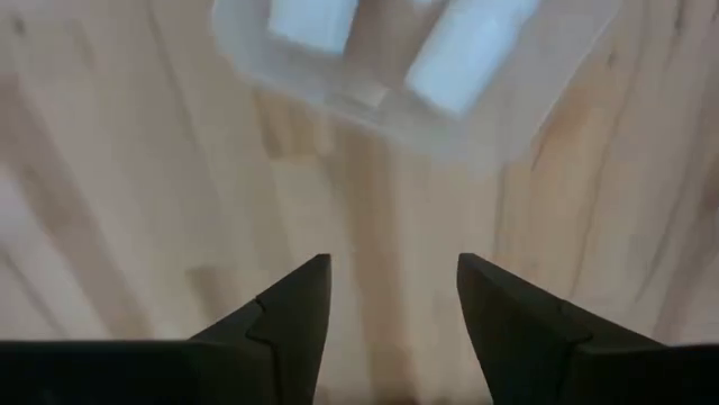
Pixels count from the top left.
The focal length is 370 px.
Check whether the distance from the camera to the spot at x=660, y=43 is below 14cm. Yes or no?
No
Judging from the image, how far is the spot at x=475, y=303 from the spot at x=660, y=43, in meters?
Just about 0.229m.
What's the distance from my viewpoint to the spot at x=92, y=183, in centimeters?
Estimated at 24.9cm.
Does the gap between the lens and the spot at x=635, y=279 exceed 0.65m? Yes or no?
No
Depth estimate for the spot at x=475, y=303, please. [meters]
0.091m or so.
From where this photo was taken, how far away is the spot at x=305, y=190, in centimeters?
Looks like 25.5cm.
